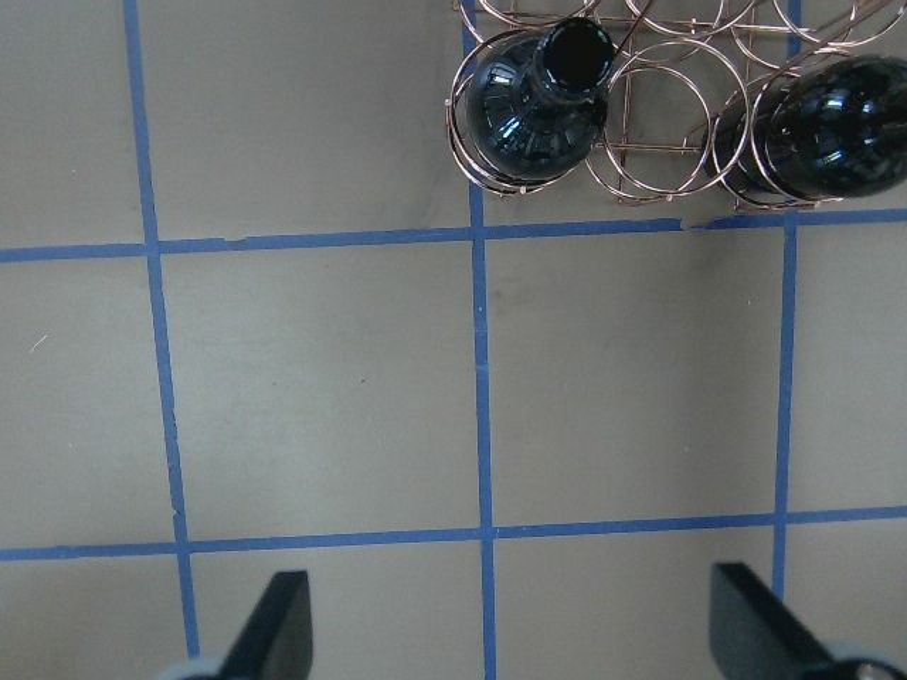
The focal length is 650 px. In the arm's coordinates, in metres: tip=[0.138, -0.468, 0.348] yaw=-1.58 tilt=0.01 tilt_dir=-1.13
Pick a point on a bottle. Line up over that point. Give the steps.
Bottle: pixel (546, 138)
Spot straight below the gripper: (471, 374)
Error right in the picture ≈ 0.032 m
Error up in the picture ≈ 0.139 m
Picture right, in the arm's axes = (cos(yaw), sin(yaw)) = (cos(-1.58), sin(-1.58)) = (-0.009, -1.000)
Picture up, in the arm's axes = (-sin(yaw), cos(yaw)) = (1.000, -0.009)
Move = error right × picture right + error up × picture up = 0.032 × (-0.009, -1.000) + 0.139 × (1.000, -0.009) = (0.139, -0.033) m
Goal = tip + move = (0.138, -0.468) + (0.139, -0.033) = (0.277, -0.501) m
Length of the move = √(0.139² + (-0.033)²) = 0.143 m
Lined up before the move (within 0.02 m)? 0.143 ≥ 0.02, so no
